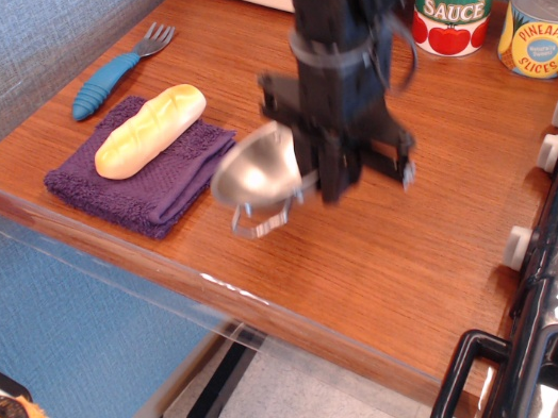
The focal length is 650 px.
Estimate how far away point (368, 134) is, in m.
0.330
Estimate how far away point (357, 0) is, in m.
0.292
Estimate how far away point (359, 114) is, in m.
0.341
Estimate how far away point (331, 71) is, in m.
0.312
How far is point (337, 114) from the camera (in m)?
0.329
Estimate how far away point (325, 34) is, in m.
0.300
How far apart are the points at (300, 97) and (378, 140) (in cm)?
4.8
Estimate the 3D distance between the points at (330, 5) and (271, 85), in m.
0.083
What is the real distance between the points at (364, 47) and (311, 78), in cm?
3.4
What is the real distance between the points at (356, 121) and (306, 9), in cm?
6.8
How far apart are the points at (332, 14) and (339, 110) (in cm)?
5.5
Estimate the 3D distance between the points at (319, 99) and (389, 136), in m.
0.040
